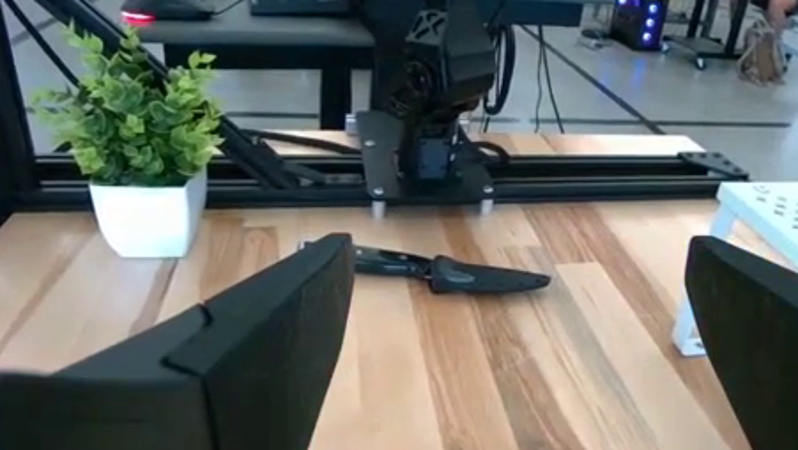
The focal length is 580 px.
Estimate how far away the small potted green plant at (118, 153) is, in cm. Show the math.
True size ≈ 13.7 cm
Endpoints: (100, 230), (144, 51)
Size in pixels = √((144 − 100)² + (230 − 51)²) = 184 px
Depth = focal length × true size ÷ size in pixels = 580 × 13.7 ÷ 184 = 43.2 cm
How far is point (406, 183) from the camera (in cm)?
56.1
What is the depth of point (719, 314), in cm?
9.5
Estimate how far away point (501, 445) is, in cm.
33.5
